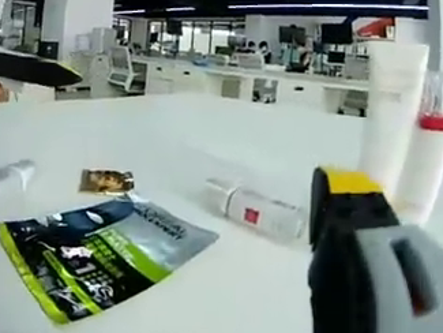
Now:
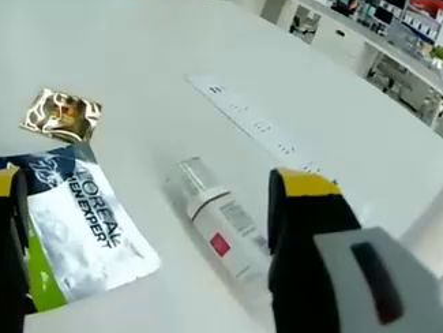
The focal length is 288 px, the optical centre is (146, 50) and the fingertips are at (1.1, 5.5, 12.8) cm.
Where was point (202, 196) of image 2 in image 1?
[227, 193]
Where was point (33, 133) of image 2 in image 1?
[91, 193]
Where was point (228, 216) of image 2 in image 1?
[247, 195]
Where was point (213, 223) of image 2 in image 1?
[241, 203]
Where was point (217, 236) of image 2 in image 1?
[247, 211]
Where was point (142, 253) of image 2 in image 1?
[205, 233]
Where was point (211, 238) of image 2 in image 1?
[244, 214]
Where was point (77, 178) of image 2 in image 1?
[139, 209]
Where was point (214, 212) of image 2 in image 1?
[239, 197]
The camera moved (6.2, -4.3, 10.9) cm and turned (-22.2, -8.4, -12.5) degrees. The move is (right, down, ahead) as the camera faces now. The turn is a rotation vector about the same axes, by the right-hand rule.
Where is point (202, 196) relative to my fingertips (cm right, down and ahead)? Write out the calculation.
Same point in image 1: (227, 193)
Lens distortion: too large to triangulate
Depth ≈ 17.8 cm
Right of the camera ≈ 3.9 cm
Down from the camera ≈ 10.1 cm
From the fingertips = (right, down, depth) − fingertips = (3.9, 10.1, 17.8) − (1.1, 5.5, 12.8) = (2.8, 4.6, 5.0) cm
Is that point where the fingertips would close? no
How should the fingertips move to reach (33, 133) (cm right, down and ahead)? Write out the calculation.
Same point in image 1: (91, 193)
Lens distortion: significant, but it mostly cancels in the depth
Corrected for the turn = (91, 193) rotated by (22.2, 8.4, 12.5) degrees = (122, 62)
Disparity in x = 122 − 33 = 89 px
Pixels from centre = 122 − 146 = -24 px
Depth = (focal length × move right − pixels from centre × move ahead) ÷ disparity = (288 × 6.2 − (-24) × 10.9) ÷ 89 = (1785.6 − (-261.6)) ÷ 89 = 2047.2 ÷ 89 = 23.0 cm
Right of the camera ≈ -9.9 cm
Down from the camera ≈ 7.2 cm
From the fingertips = (right, down, depth) − fingertips = (-9.9, 7.2, 23.0) − (1.1, 5.5, 12.8) = (-11.0, 1.7, 10.2) cm
Is that point where the fingertips would close? no
